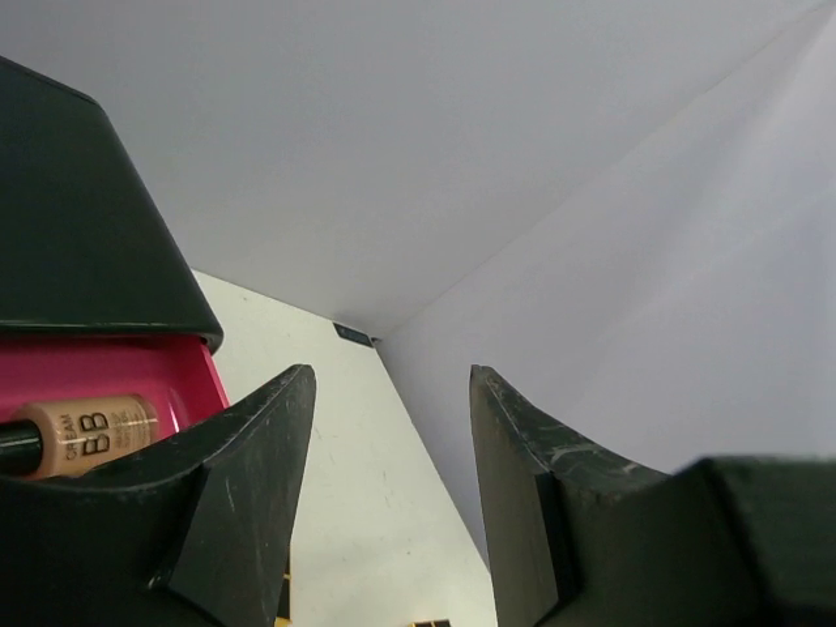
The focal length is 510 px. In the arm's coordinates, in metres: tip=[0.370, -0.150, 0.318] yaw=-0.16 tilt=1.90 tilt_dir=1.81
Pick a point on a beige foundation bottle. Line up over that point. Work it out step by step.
Beige foundation bottle: pixel (50, 438)
Spot straight below the gripper: below the image
Offset right in the image ~ -0.056 m
Offset up in the image ~ 0.043 m
Image right, in the arm's axes = (cos(yaw), sin(yaw)) = (cos(-0.16), sin(-0.16)) = (0.987, -0.159)
Image up, in the arm's axes = (-sin(yaw), cos(yaw)) = (0.159, 0.987)
Move = offset right * image right + offset up * image up = -0.056 * (0.987, -0.159) + 0.043 * (0.159, 0.987) = (-0.048, 0.051) m
Target = tip + move = (0.370, -0.150) + (-0.048, 0.051) = (0.322, -0.099) m
Distance to move = sqrt((-0.048)**2 + 0.051**2) = 0.070 m
Already lined up (within 0.02 m)? 0.070 >= 0.02, so no
